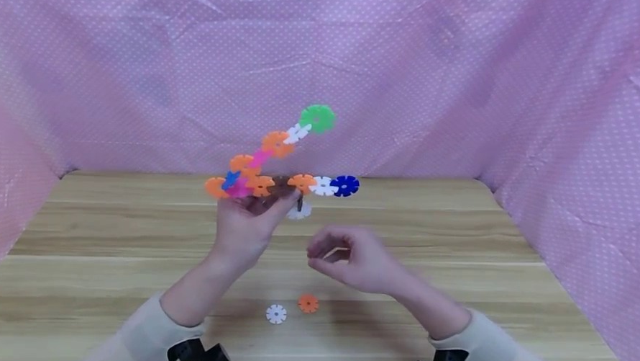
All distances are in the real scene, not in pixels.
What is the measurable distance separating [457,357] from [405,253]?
248 mm

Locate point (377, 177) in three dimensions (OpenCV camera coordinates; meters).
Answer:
(0.137, -0.009, 0.841)

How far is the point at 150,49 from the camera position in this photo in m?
0.54

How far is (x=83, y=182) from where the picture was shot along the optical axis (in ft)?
2.27

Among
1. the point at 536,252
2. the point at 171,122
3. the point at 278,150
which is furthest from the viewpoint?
the point at 536,252

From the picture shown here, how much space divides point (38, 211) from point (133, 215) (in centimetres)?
19.6

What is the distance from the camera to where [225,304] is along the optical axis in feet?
1.81

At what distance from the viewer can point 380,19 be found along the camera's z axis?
1.728ft

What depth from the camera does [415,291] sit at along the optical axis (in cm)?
42.4

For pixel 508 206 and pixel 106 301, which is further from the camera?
pixel 508 206

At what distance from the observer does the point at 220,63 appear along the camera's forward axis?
581mm

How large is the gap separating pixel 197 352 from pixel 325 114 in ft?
1.01

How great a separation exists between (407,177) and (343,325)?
17.30 inches

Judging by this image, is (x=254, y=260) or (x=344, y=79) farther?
(x=344, y=79)

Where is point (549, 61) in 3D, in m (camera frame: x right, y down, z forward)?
(0.404, -0.238, 0.644)

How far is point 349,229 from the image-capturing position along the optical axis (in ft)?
1.54

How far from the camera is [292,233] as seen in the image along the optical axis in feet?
2.29

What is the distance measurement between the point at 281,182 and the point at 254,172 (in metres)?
0.03

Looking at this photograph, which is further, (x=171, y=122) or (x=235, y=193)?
(x=171, y=122)

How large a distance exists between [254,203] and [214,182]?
68 millimetres

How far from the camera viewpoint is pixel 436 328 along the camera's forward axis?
43.0cm

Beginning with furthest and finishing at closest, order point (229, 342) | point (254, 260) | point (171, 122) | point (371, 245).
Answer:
point (171, 122) → point (229, 342) → point (371, 245) → point (254, 260)

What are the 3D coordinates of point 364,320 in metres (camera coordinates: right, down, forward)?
(0.068, 0.246, 0.564)
